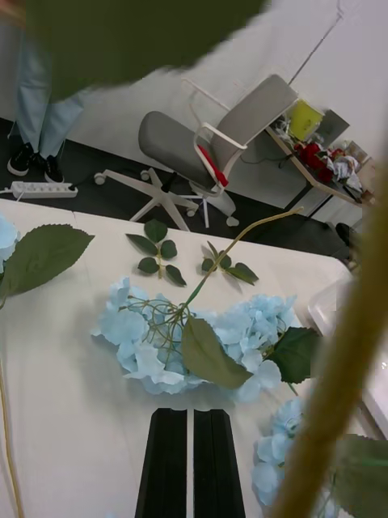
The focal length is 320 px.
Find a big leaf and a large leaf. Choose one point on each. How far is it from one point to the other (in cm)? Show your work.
Big leaf: at (294, 354), depth ≈ 40.1 cm
Large leaf: at (201, 350), depth ≈ 38.4 cm
Offset in the image plane ≈ 11.9 cm
Depth offset = 40.1 - 38.4 = 1.7 cm
Total distance = √(offset in the image plane² + depth offset²) = √(11.9² + 1.7²) = 12.0 cm
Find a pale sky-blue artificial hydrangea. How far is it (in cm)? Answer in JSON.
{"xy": [246, 333], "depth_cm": 43.9}
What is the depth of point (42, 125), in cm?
155.9
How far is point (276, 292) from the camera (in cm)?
67.7
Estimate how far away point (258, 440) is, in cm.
40.7
